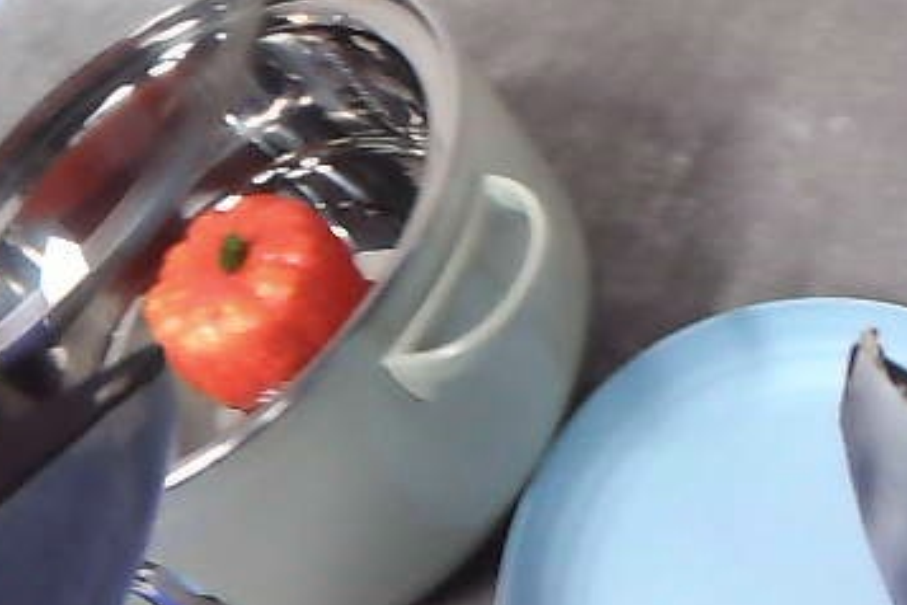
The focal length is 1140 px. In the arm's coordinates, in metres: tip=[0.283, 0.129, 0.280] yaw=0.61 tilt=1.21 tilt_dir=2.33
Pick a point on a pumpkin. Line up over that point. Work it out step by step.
Pumpkin: at (257, 293)
Where the gripper would land: below the image
Gap right in the image ≈ -0.158 m
Gap up in the image ≈ 0.181 m
Image right, in the arm's axes = (cos(yaw), sin(yaw)) = (cos(0.61), sin(0.61)) = (0.820, 0.573)
Image up, in the arm's axes = (-sin(yaw), cos(yaw)) = (-0.573, 0.820)
Move = gap right × image right + gap up × image up = -0.158 × (0.820, 0.573) + 0.181 × (-0.573, 0.820) = (-0.233, 0.058) m
Goal = tip + move = (0.283, 0.129) + (-0.233, 0.058) = (0.050, 0.187) m
Length of the move = √((-0.233)² + 0.058²) = 0.240 m
Lined up already (within 0.02 m)? 0.240 ≥ 0.02, so no
